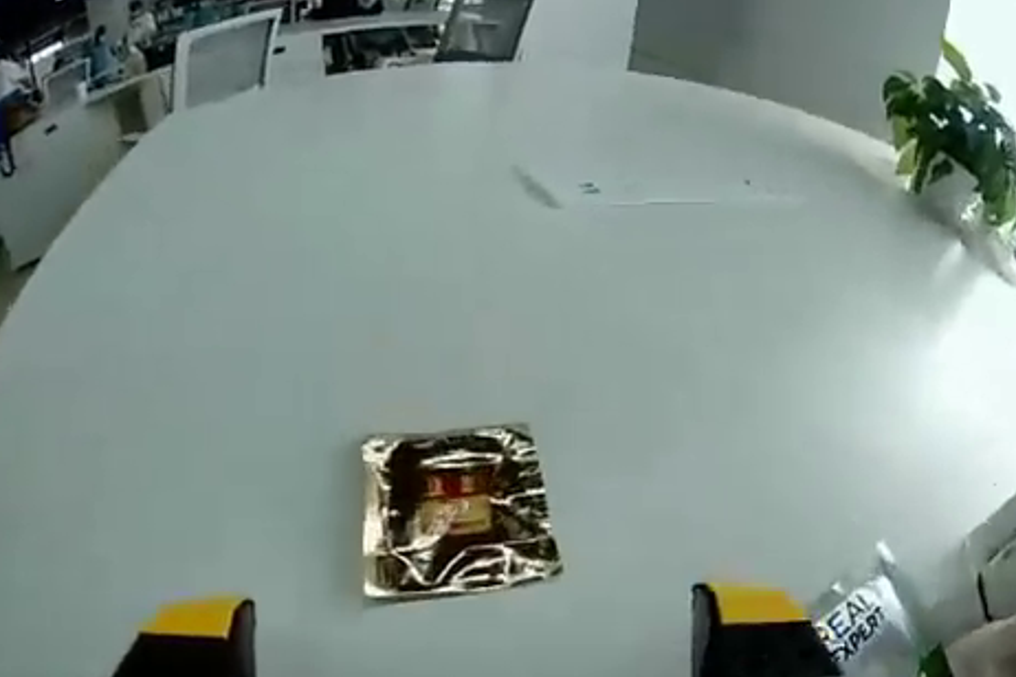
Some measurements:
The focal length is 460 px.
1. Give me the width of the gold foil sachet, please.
Around 6.2 cm.
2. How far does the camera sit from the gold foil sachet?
Around 15.0 cm.
